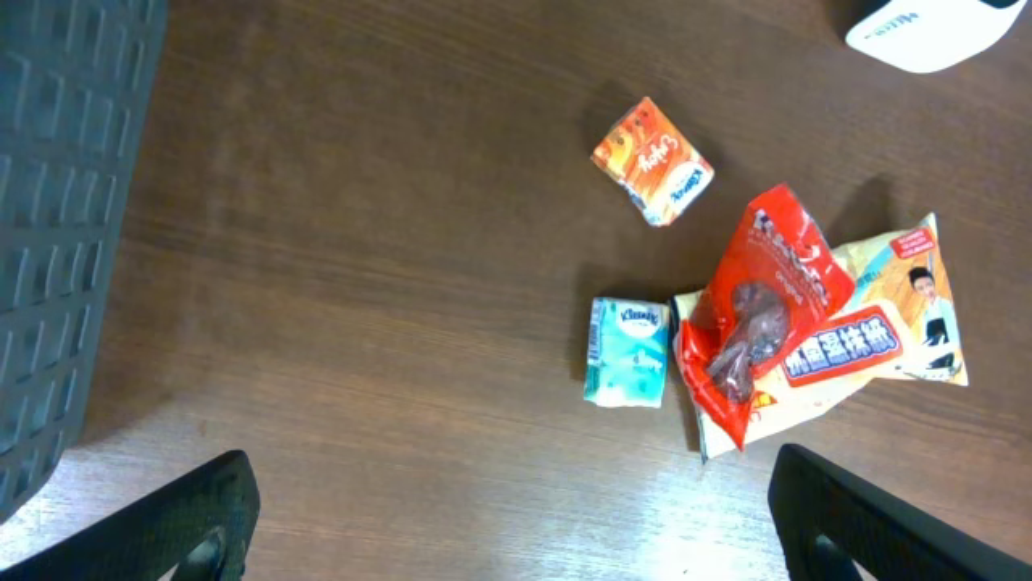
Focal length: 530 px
Viewed in portrait after a clockwise quarter-turn, does the red bag at (779, 288) lie toward the top or bottom?
Bottom.
To keep a napkin apart from the grey basket at (81, 47), which side of the photo, left or right, should it be placed on?
Right.
